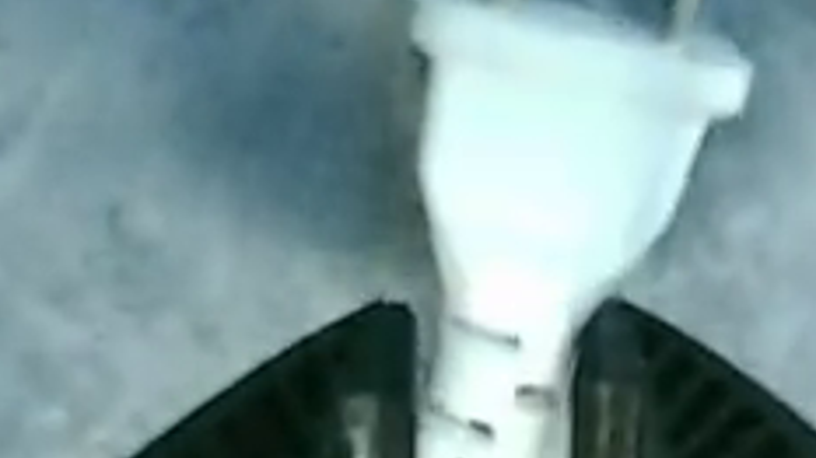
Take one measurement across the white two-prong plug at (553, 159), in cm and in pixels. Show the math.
Actual size ≈ 2.3 cm
Opposite edges: (418, 159), (695, 159)
Size in the image = 695 - 418 = 277 px
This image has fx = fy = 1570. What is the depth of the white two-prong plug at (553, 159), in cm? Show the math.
Distance from the camera = focal length × actual size / size in the image = 1570 × 2.3 / 277 = 13.0 cm
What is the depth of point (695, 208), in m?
0.142
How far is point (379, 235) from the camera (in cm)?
14.3
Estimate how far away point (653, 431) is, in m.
0.116
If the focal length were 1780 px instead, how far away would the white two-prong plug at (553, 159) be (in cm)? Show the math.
Distance from the camera = focal length × actual size / size in the image = 1780 × 2.3 / 277 = 14.8 cm
